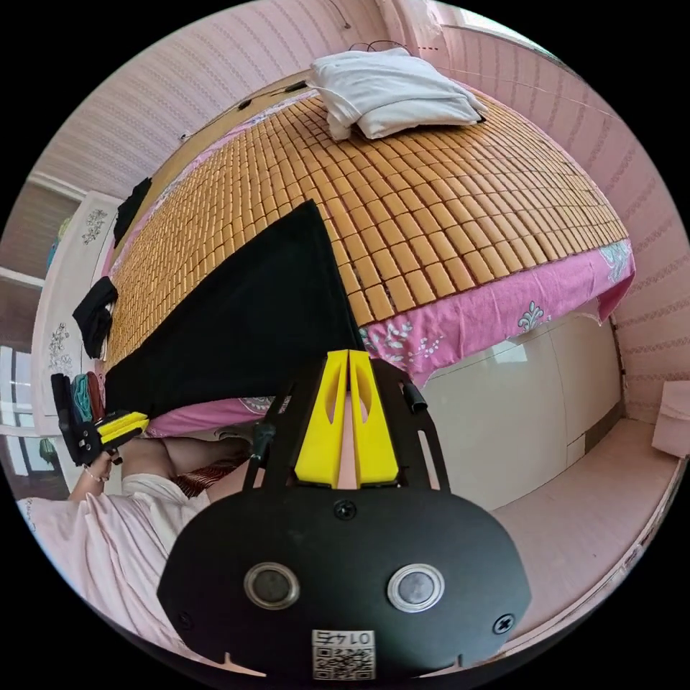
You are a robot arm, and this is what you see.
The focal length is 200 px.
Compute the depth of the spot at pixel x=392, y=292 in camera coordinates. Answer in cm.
19.5 centimetres
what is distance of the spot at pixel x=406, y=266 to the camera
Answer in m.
0.192 metres
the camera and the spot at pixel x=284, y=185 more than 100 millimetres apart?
yep
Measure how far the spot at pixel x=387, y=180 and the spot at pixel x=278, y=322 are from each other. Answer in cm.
23.3 centimetres
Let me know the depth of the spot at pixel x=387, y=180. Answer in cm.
20.5 centimetres
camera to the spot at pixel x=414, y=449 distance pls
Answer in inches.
2.6 inches
